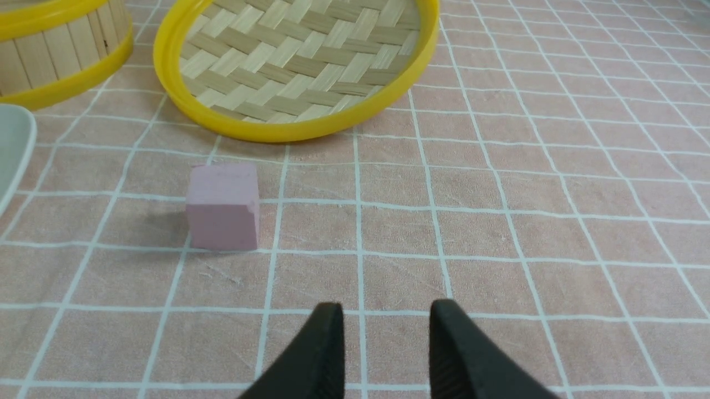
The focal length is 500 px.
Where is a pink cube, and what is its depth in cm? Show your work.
Location: (223, 190)
Edge pixels: (222, 163), (222, 250)
Size in pixels = 250 - 163 = 87 px
Real size ≈ 4.8 cm
Depth = focal length * real size / size in pixels = 500 * 4.8 / 87 = 27.6 cm
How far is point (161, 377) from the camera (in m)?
0.222
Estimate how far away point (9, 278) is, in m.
0.252
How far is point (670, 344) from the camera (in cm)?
25.9
